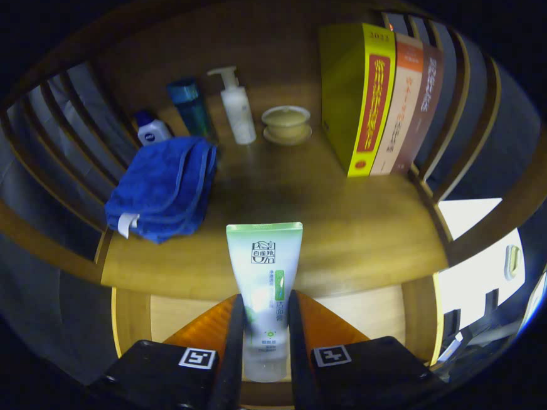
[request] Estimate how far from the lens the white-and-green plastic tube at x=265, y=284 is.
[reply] about 106mm
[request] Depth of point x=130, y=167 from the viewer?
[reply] about 290mm
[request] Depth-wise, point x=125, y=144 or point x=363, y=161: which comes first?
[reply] point x=363, y=161
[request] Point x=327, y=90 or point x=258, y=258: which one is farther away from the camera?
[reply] point x=327, y=90
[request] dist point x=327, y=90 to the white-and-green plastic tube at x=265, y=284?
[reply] about 338mm
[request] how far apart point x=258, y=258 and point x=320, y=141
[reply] about 329mm
